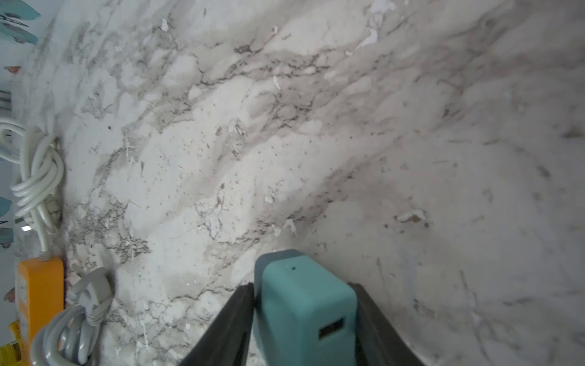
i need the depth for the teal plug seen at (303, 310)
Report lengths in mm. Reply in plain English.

From the viewpoint of this photo, the teal plug seen at (303, 310) is 66 millimetres away.

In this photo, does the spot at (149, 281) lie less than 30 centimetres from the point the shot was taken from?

yes

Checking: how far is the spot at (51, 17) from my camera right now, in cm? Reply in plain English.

The spot at (51, 17) lies at roughly 32.9 centimetres from the camera.

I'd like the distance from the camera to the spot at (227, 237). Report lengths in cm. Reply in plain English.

The distance from the camera to the spot at (227, 237) is 14.2 centimetres.

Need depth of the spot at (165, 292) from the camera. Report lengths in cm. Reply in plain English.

The estimated depth of the spot at (165, 292) from the camera is 17.8 centimetres.

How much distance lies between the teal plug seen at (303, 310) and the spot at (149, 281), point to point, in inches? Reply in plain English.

The spot at (149, 281) lies at a distance from the teal plug seen at (303, 310) of about 7.5 inches.

